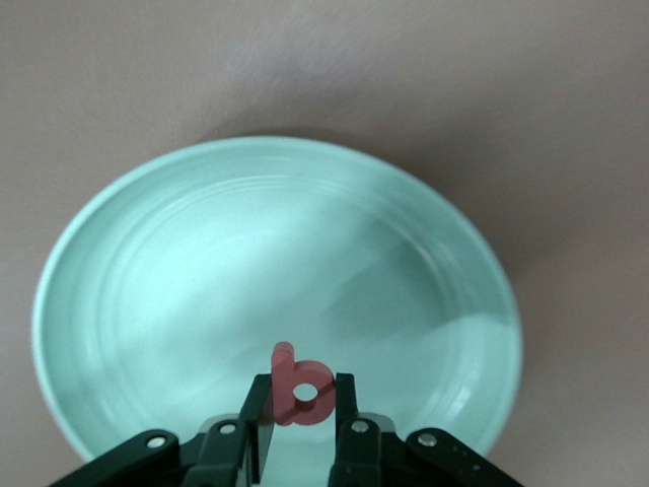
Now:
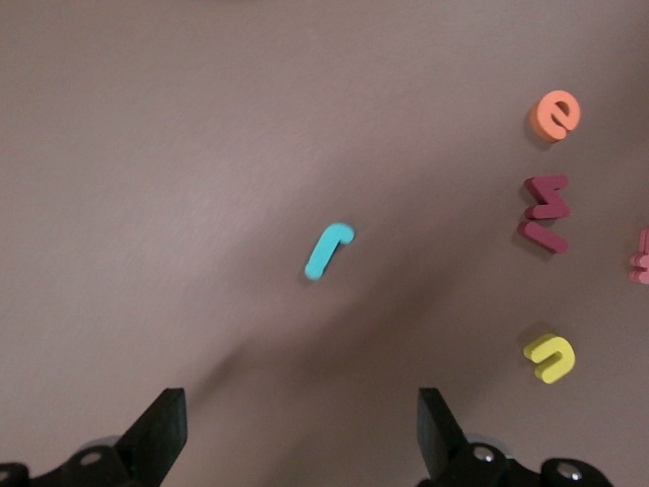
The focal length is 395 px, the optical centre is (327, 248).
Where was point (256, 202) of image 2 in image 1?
out of view
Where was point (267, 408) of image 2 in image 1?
out of view
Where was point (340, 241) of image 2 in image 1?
out of view
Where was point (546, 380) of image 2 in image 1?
out of view
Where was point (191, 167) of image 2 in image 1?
out of view
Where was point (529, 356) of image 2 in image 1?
out of view
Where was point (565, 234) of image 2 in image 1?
out of view
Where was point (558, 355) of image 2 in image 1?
out of view
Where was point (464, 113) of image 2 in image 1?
out of view
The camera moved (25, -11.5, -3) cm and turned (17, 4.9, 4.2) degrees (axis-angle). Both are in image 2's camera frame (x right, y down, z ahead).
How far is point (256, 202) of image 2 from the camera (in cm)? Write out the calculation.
In image 1: out of view, so can't triangulate
Depth by eye: about 20.9 cm
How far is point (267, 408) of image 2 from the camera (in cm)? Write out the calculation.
In image 1: out of view, so can't triangulate
Depth by eye: about 21.3 cm
